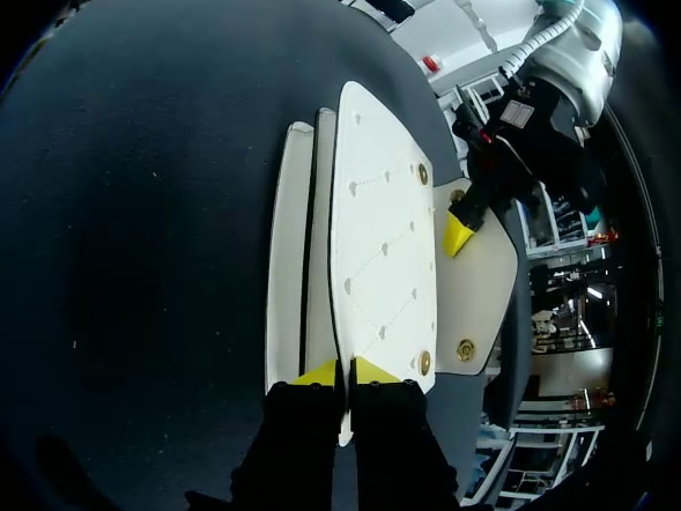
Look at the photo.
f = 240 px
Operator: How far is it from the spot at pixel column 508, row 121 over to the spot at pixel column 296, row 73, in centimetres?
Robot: 19.8
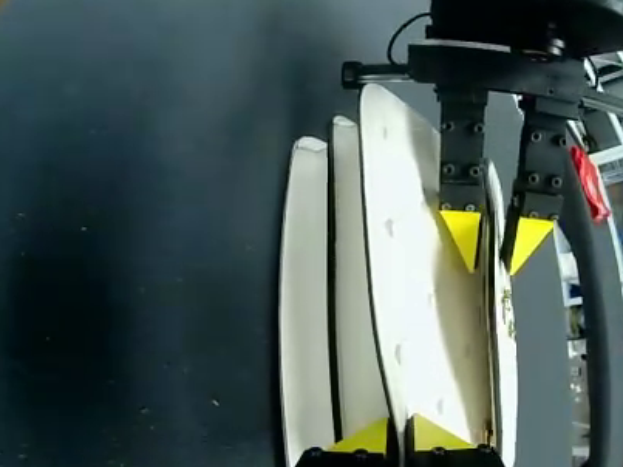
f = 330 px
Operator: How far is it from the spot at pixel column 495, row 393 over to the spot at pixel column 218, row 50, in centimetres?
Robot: 24.7
